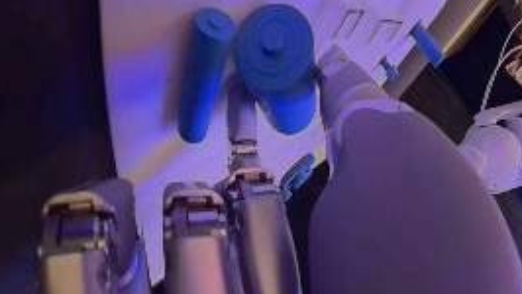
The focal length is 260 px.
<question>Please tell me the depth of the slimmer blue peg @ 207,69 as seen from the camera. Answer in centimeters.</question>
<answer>8.7 centimeters</answer>
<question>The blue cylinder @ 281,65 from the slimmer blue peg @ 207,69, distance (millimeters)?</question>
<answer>33 millimeters</answer>
